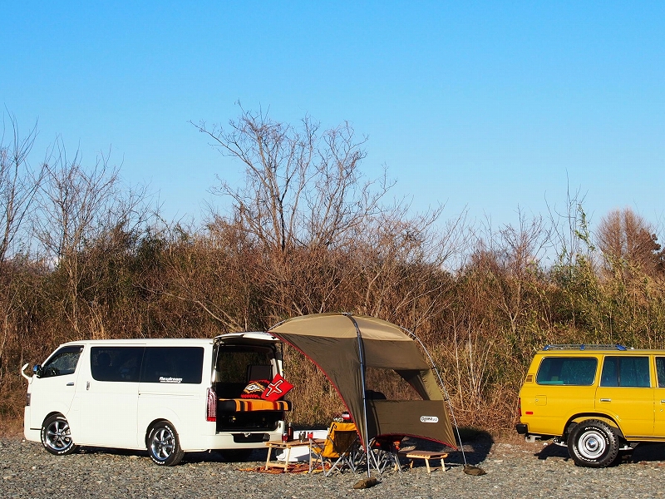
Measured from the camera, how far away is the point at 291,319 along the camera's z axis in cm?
1284

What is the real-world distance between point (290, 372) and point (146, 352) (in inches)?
272

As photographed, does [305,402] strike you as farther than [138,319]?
No

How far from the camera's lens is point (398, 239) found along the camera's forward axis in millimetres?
20625

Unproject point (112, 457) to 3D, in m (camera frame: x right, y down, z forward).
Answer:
(-3.54, 3.34, 12.31)

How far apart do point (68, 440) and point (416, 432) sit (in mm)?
5660

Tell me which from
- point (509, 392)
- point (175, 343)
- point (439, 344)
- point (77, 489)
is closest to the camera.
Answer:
point (77, 489)

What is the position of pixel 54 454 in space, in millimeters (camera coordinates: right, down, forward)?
(-4547, 3351, 12516)

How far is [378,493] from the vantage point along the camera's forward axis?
9.64 m

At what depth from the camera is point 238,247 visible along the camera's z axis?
21.8 m

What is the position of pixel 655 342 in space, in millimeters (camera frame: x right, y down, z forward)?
(6679, 1917, 15828)

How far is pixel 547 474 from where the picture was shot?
11.2m

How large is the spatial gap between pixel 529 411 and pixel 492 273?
27.4 ft

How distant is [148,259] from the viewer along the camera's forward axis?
2478 centimetres

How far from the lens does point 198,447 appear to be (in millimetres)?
11023

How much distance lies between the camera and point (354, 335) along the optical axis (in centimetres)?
1168

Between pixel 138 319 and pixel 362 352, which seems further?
pixel 138 319

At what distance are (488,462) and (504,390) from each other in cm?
408

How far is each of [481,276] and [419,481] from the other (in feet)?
33.9

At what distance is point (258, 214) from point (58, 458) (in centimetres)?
1073

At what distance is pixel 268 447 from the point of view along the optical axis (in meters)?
11.4

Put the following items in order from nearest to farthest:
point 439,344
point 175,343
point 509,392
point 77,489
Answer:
point 77,489 → point 175,343 → point 509,392 → point 439,344
